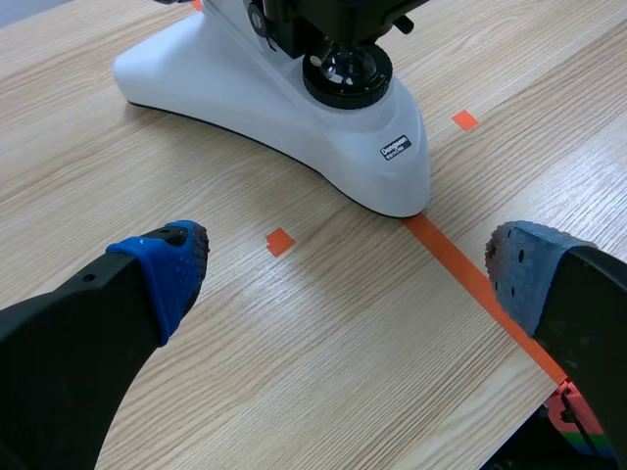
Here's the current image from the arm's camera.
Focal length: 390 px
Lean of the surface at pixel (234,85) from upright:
63 deg
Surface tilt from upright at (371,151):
72 deg
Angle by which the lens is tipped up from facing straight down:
27 deg
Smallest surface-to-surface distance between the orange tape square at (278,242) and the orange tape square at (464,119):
19 centimetres
